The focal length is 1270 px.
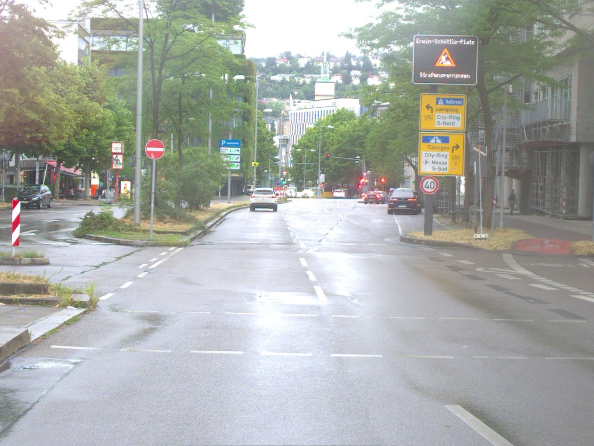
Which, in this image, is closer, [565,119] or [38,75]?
[565,119]

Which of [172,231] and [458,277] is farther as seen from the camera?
[172,231]

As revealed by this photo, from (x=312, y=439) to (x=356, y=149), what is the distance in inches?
1341

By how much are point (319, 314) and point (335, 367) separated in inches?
190

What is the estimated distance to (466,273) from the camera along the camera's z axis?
27216 millimetres

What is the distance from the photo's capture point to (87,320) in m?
15.3

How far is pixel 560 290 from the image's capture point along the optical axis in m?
22.9

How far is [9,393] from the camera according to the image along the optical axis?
32.5 ft

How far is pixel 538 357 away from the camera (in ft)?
41.8

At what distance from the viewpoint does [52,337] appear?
13.3 metres

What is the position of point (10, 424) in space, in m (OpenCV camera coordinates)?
(-1.94, 1.35, 8.60)

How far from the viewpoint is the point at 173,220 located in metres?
48.1

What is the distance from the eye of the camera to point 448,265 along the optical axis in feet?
97.4

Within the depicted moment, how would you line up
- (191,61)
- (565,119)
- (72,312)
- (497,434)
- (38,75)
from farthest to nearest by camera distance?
1. (38,75)
2. (565,119)
3. (191,61)
4. (72,312)
5. (497,434)

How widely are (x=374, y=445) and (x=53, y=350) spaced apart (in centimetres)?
504

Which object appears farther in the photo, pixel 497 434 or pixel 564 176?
pixel 564 176

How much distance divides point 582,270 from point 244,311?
14.0 meters

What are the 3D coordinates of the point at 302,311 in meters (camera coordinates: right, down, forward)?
(0.07, 1.19, 17.26)

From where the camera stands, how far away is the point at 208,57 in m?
49.9

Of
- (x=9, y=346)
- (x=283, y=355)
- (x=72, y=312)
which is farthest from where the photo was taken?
(x=72, y=312)

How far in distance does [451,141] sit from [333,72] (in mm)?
4518

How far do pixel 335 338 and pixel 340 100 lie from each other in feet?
93.3

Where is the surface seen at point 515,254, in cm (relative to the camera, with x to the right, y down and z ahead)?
(594, 85, 3468)
